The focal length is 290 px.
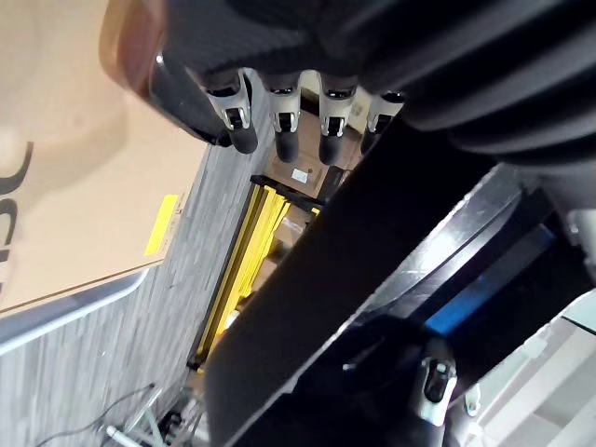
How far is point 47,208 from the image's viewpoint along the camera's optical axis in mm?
289

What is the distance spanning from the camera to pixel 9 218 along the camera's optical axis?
0.852 ft

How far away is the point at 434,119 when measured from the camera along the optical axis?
0.065m

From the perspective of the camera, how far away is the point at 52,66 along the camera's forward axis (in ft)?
0.796

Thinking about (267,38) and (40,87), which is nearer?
(267,38)

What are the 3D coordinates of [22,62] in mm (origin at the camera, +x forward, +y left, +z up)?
(222, 219, 139)

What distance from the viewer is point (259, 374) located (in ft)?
0.381

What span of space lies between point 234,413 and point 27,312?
0.437 meters

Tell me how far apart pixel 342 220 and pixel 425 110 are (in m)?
0.051

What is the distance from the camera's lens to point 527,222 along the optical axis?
0.675ft

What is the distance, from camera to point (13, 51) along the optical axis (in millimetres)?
214

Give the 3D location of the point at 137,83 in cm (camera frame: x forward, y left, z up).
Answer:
(32.3, 18.5, 17.5)

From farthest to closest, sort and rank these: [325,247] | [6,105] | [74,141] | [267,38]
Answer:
[74,141], [6,105], [325,247], [267,38]

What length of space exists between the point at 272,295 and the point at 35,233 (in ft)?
0.999

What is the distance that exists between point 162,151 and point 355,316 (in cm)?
40.3

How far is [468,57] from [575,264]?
0.693ft

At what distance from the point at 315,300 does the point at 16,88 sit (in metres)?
0.295

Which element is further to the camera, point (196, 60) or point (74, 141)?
point (74, 141)

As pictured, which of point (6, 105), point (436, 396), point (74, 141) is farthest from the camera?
point (74, 141)

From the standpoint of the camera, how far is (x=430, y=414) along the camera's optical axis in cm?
17.0

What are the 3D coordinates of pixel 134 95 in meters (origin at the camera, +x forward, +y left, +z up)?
(0.325, 0.190, 0.163)

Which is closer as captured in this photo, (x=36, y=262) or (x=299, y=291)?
(x=299, y=291)

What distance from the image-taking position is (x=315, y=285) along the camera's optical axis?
11.1 cm
